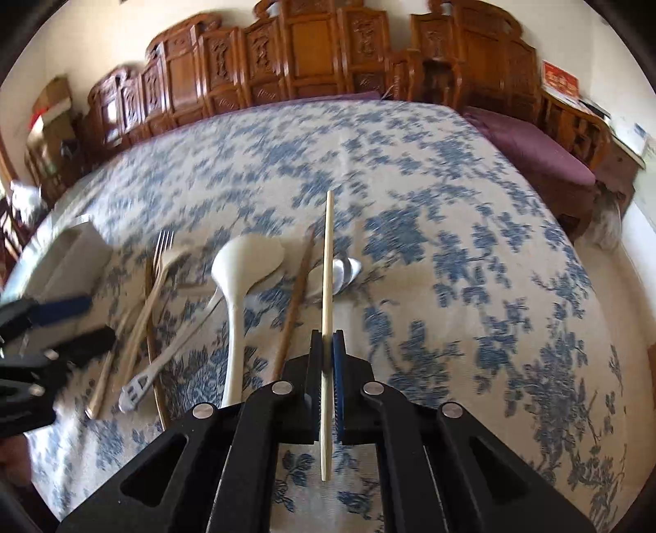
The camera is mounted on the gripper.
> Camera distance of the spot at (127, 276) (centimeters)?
19.7
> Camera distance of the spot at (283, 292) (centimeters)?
16.8
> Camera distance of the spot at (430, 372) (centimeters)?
12.4
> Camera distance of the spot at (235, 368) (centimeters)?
13.3
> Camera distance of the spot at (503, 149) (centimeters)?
51.6
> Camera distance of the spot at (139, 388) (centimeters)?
12.1
